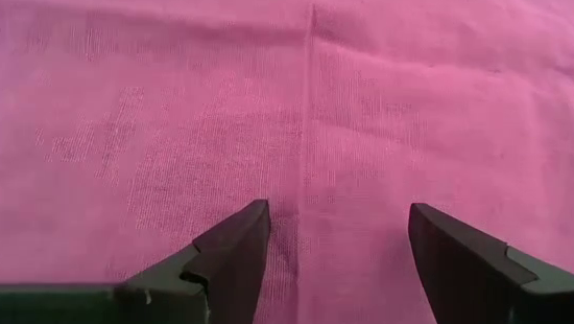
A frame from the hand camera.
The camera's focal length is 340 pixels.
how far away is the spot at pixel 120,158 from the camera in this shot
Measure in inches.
Maybe 4.7 inches.
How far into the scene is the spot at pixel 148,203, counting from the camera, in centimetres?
11.5 centimetres, roughly.
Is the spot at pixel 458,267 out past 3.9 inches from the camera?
No
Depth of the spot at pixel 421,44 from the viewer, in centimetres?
The spot at pixel 421,44 sits about 14.6 centimetres away.
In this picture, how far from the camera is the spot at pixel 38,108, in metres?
0.121 metres.
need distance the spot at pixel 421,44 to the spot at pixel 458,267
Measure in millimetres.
Looks like 106 millimetres.
